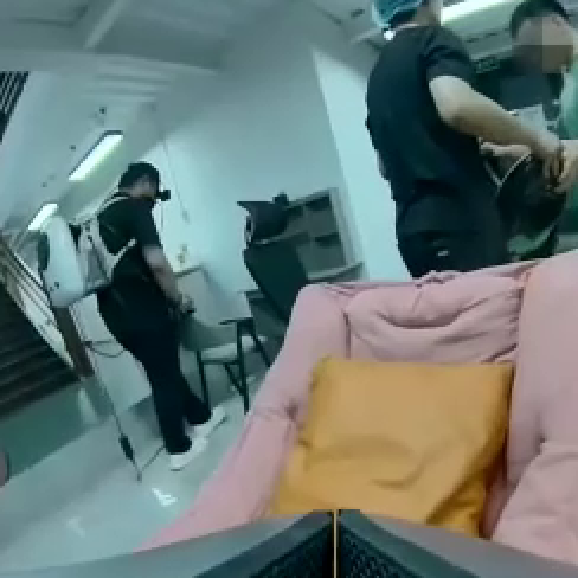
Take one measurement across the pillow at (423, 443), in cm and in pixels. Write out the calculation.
Physical size ≈ 33.3 cm
Edge pixels: (301, 429), (501, 452)
Size in pixels = √((501 − 301)² + (452 − 429)²) = 201 px
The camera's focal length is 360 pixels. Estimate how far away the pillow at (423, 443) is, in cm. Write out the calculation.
Depth = focal length × physical size / size in pixels = 360 × 33.3 / 201 = 59.6 cm
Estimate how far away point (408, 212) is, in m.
1.00
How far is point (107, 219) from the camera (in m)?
1.48
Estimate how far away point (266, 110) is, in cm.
253.5
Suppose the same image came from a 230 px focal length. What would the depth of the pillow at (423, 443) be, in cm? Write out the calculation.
Depth = focal length × physical size / size in pixels = 230 × 33.3 / 201 = 38.1 cm
